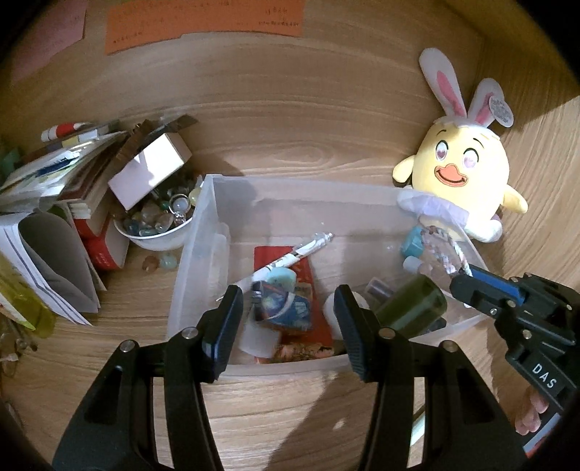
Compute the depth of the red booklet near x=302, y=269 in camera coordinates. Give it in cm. Looks like 21.2 centimeters.
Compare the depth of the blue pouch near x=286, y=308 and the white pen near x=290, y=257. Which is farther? The white pen is farther.
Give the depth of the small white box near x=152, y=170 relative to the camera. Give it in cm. It's 15.7 centimeters away.
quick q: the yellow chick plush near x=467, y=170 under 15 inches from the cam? yep
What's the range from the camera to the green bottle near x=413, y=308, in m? Somewhere near 0.140 meters.
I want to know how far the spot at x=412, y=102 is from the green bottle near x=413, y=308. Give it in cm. The distance is about 28.2 centimeters.
